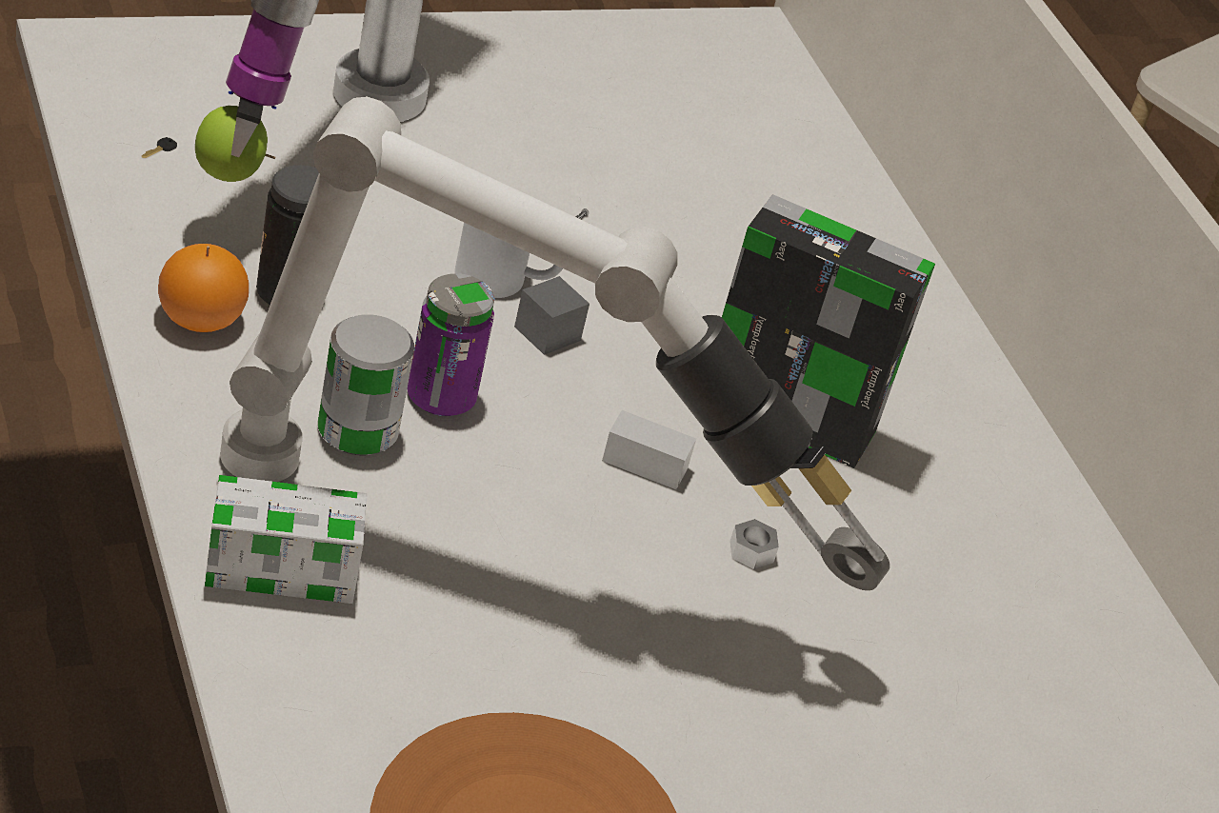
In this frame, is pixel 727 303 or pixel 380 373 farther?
pixel 727 303

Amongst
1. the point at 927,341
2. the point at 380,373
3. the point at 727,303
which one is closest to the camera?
the point at 380,373

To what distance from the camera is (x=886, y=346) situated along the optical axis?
2.209m

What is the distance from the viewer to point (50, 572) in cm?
301.0

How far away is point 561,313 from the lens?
231.9 centimetres

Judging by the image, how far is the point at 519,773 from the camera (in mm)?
1939

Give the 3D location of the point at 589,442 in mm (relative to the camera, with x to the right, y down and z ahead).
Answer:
(-19, 33, 2259)

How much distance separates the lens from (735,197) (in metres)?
2.600

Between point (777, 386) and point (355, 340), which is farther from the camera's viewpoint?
point (355, 340)

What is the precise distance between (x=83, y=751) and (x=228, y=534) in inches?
36.26

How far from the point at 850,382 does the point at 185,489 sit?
614 mm

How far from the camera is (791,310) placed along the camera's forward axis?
2231 millimetres

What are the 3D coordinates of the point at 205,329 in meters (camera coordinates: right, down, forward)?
(-0.373, -0.071, 2.246)

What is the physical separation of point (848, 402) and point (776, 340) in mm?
88

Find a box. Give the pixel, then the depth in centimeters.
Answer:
[826, 318], 222.0 centimeters

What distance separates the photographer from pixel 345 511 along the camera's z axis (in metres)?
2.026

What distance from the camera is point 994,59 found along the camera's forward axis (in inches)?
96.76

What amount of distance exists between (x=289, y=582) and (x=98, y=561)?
107.8 cm

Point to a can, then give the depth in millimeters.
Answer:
[365, 385], 2126 millimeters
